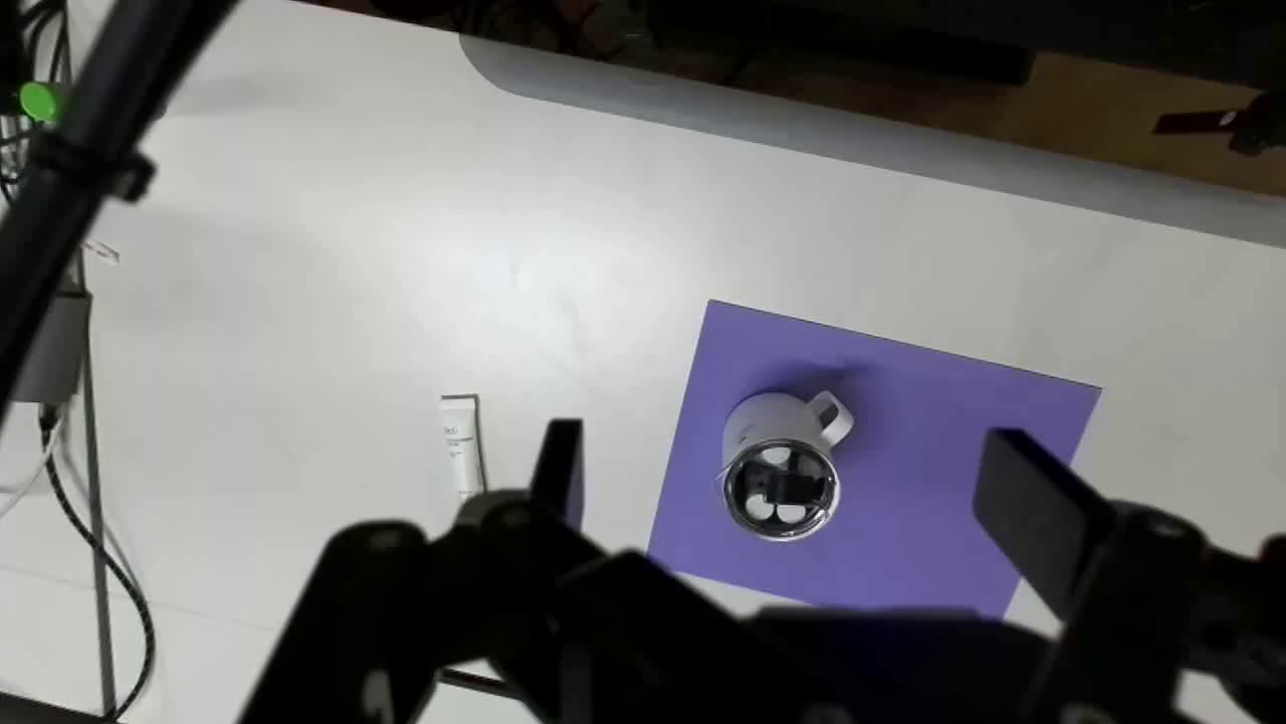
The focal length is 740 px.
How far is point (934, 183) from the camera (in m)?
0.558
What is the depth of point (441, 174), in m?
0.591
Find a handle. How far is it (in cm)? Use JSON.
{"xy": [828, 408], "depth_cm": 57.9}
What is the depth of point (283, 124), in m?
0.589
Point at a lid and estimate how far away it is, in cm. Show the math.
Location: (779, 481)
Edges: (723, 490), (838, 490)
Span in the image = 838 - 723 = 115 px
Actual span ≈ 8.4 cm
Depth = focal length × actual span / span in the image = 740 × 8.4 / 115 = 54.1 cm
